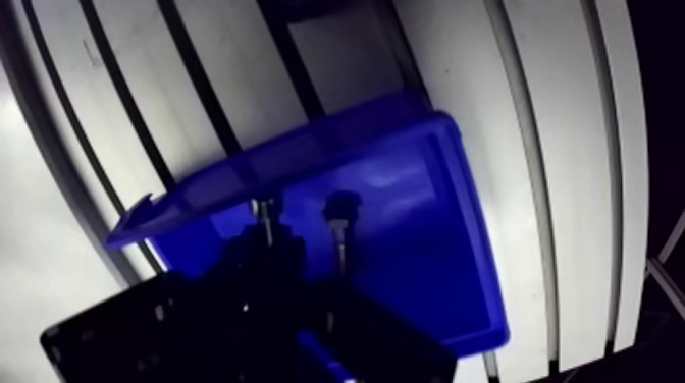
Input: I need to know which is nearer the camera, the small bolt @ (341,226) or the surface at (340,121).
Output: surface at (340,121)
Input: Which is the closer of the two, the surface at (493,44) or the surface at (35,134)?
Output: surface at (493,44)
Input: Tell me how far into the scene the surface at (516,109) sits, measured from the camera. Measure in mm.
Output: 175
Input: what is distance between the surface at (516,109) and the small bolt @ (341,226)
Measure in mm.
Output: 106
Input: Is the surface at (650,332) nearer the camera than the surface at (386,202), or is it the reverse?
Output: surface at (386,202)
